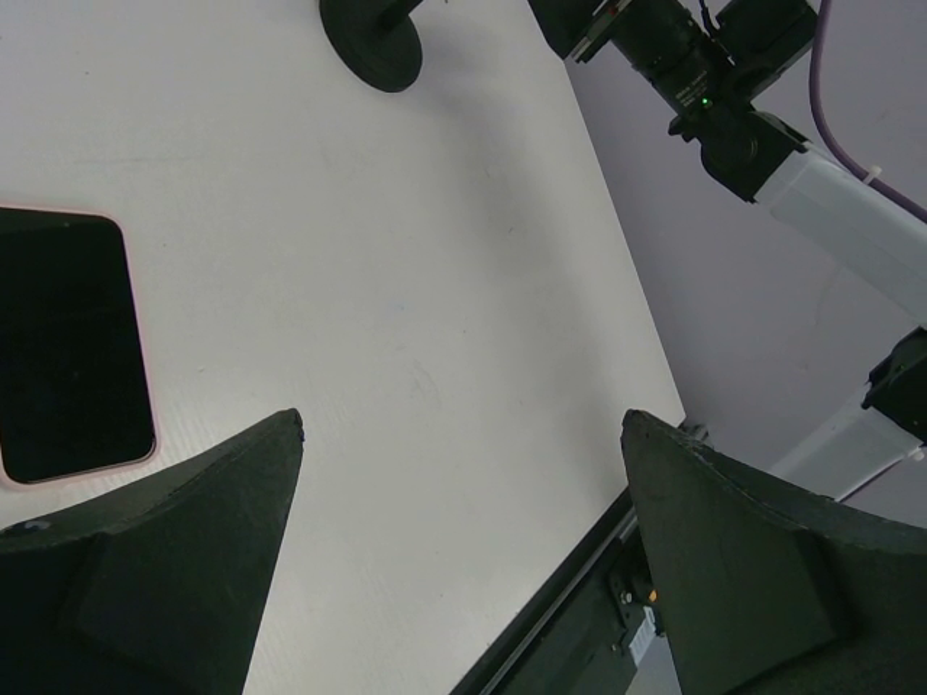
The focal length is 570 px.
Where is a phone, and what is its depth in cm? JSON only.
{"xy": [76, 401], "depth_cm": 30.0}
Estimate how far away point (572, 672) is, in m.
0.555
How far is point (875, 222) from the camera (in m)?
0.437
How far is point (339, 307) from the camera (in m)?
0.448
